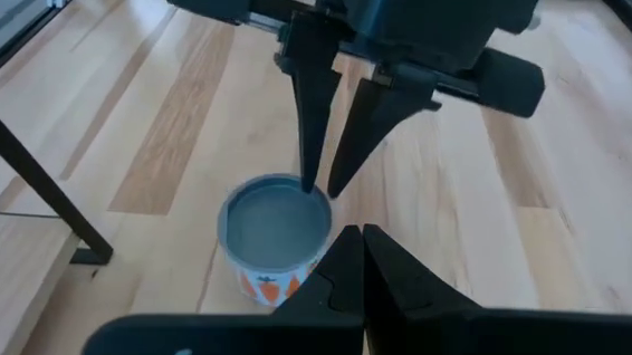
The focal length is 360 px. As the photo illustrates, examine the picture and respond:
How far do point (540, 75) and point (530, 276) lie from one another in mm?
140

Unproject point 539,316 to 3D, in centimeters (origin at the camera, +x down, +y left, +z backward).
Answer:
(1.4, -2.2, -3.5)

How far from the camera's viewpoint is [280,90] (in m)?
0.363

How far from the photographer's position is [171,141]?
315mm

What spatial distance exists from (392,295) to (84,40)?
47.6cm

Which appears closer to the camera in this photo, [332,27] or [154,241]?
[332,27]

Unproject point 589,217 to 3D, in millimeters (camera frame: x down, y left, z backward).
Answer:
(31, -210, -275)

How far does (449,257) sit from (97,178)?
10.79 inches

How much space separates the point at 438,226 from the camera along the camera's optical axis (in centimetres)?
26.8

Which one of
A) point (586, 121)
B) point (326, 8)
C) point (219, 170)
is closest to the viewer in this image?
point (326, 8)

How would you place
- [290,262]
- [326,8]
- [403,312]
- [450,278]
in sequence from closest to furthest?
[403,312], [326,8], [290,262], [450,278]

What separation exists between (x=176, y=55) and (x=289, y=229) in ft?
0.946

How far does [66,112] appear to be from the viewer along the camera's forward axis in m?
0.335

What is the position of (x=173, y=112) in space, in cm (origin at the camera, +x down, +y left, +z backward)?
(-6.1, 13.3, -33.9)

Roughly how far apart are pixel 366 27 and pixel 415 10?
1.7 cm

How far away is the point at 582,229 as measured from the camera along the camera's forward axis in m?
0.269

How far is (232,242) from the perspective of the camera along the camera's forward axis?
19.7 cm

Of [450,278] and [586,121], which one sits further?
[586,121]

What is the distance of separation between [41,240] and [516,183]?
1.091 ft

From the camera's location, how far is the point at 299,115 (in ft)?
0.609

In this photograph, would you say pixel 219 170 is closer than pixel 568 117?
Yes

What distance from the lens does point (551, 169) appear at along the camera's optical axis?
306mm

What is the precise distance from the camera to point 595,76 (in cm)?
39.4
